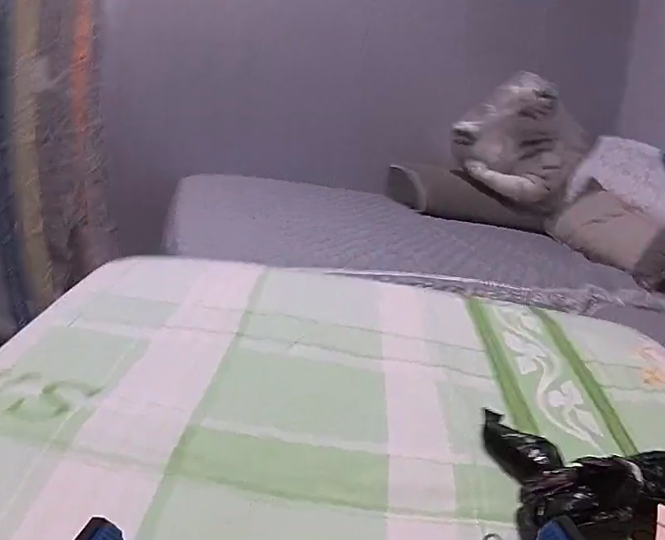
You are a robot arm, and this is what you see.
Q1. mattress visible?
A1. yes

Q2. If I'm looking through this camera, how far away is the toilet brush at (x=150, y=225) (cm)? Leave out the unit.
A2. no toilet brush visible

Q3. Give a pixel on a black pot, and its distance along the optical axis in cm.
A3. not in frame

